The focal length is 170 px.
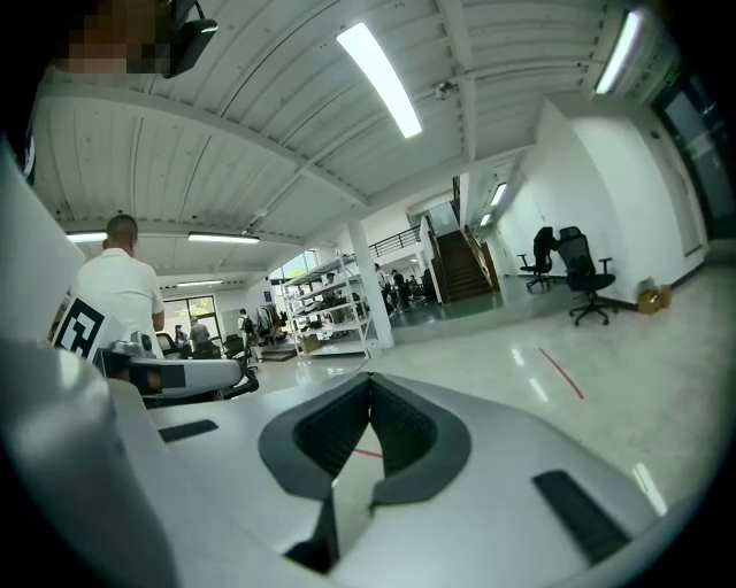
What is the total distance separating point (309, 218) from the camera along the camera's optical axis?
3.239 meters

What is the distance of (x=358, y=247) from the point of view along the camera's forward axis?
10.793 ft

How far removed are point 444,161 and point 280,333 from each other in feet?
21.948

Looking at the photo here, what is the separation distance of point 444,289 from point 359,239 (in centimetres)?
262.4

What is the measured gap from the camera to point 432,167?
8.001ft

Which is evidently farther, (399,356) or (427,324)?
(427,324)

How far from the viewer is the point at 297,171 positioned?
167.5cm

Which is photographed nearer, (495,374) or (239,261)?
(495,374)

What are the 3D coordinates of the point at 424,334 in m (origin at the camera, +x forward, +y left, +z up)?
(2.917, -0.955, -0.764)

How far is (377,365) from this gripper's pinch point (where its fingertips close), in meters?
2.533

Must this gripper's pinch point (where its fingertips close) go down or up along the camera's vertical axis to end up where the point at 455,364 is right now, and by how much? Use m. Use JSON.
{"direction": "down", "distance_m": 0.779}

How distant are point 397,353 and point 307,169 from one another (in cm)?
291.6

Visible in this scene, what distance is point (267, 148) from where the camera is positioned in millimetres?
1262

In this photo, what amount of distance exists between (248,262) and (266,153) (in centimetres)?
385.3

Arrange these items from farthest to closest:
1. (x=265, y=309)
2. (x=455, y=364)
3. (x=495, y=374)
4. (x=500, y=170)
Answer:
1. (x=265, y=309)
2. (x=500, y=170)
3. (x=455, y=364)
4. (x=495, y=374)

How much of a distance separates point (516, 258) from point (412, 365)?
4.941m

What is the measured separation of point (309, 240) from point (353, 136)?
8.464ft

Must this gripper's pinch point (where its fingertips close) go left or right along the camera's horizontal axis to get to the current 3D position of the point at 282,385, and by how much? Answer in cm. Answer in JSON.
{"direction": "left", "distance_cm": 142.4}

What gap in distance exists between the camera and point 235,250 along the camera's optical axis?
3395 mm

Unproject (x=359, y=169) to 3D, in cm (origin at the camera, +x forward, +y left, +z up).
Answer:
(224.3, 16.4, 180.3)

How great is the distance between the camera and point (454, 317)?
2782 millimetres

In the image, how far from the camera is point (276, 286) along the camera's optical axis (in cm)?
544.9

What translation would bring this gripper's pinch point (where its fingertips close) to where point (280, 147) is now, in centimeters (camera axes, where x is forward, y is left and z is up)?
(129.9, 95.8, 159.1)

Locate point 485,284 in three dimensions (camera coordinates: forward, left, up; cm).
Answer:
(413.8, -308.4, 19.1)

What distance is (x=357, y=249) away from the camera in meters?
3.300

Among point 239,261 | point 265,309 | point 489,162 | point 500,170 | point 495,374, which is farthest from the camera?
point 265,309

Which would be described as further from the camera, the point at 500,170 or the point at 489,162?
the point at 500,170
